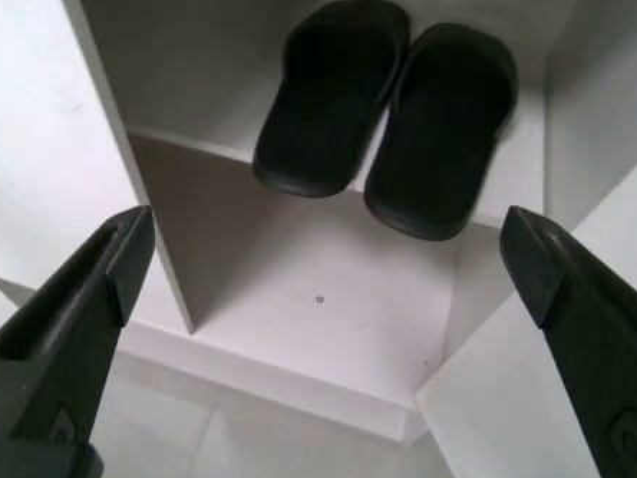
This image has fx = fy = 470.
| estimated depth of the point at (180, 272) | 55 cm |
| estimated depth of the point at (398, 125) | 36 cm |
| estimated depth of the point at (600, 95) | 27 cm |
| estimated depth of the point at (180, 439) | 61 cm |
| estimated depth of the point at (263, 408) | 64 cm |
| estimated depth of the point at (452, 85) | 37 cm |
